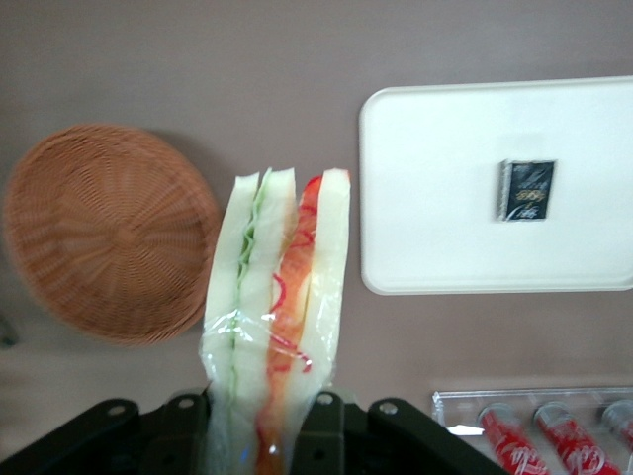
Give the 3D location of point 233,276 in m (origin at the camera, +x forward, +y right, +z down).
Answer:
(0.131, -0.029, 0.012)

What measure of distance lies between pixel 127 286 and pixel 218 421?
0.501 meters

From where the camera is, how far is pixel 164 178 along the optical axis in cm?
49.7

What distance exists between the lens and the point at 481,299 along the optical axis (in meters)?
0.537

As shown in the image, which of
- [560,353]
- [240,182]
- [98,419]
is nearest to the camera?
[98,419]

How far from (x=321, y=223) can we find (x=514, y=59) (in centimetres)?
44.0

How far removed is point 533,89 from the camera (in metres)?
0.456

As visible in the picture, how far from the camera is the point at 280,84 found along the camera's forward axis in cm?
47.4

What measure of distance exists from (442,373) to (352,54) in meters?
0.461

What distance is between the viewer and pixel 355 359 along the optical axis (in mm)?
576

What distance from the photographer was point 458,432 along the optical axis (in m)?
0.590

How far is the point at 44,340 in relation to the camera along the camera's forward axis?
600mm

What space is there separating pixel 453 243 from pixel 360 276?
13.3 cm

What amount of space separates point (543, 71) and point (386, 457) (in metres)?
0.502

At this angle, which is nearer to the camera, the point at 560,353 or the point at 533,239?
the point at 533,239

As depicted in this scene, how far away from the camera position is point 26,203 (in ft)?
1.626

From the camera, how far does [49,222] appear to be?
0.524 metres

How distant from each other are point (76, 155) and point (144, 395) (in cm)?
38.3

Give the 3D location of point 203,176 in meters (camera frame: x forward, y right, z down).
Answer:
(0.511, -0.155, -0.088)

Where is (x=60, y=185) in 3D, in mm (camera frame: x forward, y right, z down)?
(509, -345, -76)

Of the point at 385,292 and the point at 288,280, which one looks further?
the point at 385,292

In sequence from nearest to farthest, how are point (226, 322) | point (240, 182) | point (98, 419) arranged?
point (98, 419)
point (226, 322)
point (240, 182)

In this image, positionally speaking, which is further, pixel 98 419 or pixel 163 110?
pixel 163 110
